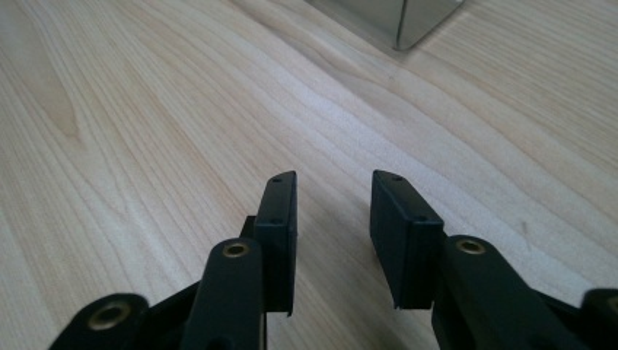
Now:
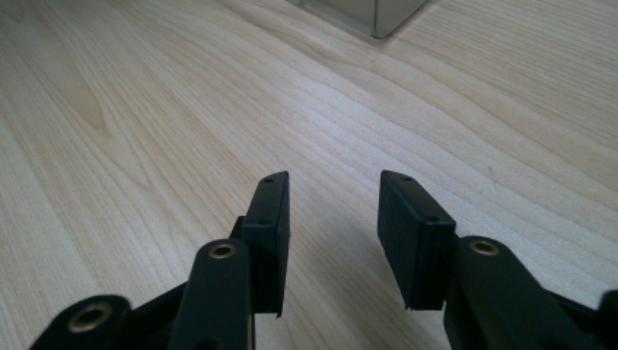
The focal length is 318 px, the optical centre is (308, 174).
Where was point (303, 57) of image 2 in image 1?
[311, 66]
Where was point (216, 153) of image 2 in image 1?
[205, 180]
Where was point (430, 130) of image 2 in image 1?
[455, 170]
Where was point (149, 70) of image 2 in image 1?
[132, 69]
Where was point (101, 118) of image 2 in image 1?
[74, 125]
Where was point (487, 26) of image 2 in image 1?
[526, 44]
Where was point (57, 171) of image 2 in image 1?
[20, 187]
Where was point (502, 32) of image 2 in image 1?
[543, 53]
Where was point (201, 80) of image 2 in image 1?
[192, 86]
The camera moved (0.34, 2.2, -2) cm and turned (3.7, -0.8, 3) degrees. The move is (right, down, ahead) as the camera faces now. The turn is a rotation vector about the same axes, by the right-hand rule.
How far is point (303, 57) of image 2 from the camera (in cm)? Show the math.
Match in image 1: (311, 66)
Lens distortion: small
Without the rotation = (311, 66) rotated by (-3.7, 0.8, -3) degrees = (310, 88)
Parallax in y = 88 - 57 = 31 px
Pixels from centre = 88 - 174 = -86 px
Depth = (focal length * move down - pixels from centre * move ahead) / parallax = (318 * 2.2 - (-86) * (-2)) / 31 = (699.6 - 172) / 31 = 527.6 / 31 = 17.0 cm
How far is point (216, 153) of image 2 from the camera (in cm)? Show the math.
Match in image 1: (205, 180)
Lens distortion: small
Without the rotation = (205, 180) rotated by (-3.7, 0.8, -3) degrees = (210, 206)
Parallax in y = 206 - 153 = 53 px
Pixels from centre = 206 - 174 = 32 px
Depth = (focal length * move down - pixels from centre * move ahead) / parallax = (318 * 2.2 - 32 * (-2)) / 53 = (699.6 - (-64)) / 53 = 763.6 / 53 = 14.4 cm
